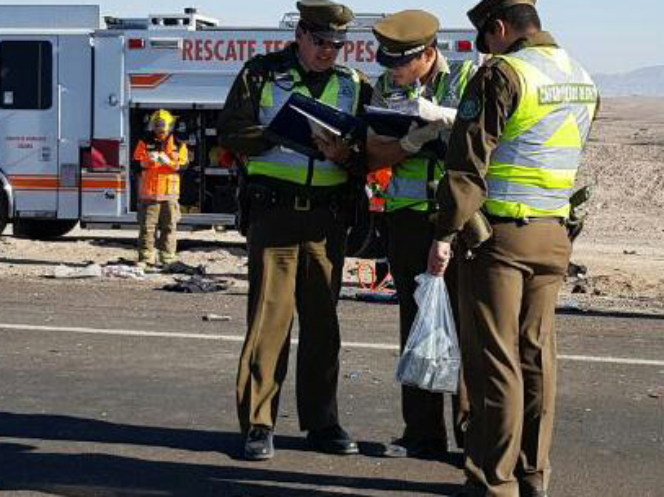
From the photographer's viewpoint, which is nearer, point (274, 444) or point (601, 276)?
point (274, 444)

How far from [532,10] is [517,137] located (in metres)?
0.51

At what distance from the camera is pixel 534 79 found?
5.37 meters

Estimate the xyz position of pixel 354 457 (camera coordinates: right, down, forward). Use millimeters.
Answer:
(100, 917, 6490)

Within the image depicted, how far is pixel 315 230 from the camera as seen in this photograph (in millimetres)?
6348

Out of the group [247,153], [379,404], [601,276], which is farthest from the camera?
[601,276]

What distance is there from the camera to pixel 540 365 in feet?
18.7

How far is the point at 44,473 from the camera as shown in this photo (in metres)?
6.07

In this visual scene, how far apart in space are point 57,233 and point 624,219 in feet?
31.6

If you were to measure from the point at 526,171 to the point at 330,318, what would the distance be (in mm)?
1372

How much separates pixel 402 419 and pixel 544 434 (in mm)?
1566

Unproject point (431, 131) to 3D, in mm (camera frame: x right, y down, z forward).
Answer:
(410, -484, 6044)

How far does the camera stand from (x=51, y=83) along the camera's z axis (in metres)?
18.1

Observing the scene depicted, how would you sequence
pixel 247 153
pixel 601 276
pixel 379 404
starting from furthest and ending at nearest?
pixel 601 276, pixel 379 404, pixel 247 153

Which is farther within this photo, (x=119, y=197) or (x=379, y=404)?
(x=119, y=197)

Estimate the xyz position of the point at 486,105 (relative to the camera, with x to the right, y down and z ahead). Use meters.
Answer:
(0.56, -0.52, 5.31)

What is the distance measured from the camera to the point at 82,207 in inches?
713

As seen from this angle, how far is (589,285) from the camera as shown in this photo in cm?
1460

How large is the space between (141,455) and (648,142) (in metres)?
40.1

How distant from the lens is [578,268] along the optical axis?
51.3 feet

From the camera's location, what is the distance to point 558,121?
548 centimetres

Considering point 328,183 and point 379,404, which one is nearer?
point 328,183

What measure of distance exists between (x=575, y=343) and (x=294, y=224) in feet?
12.5
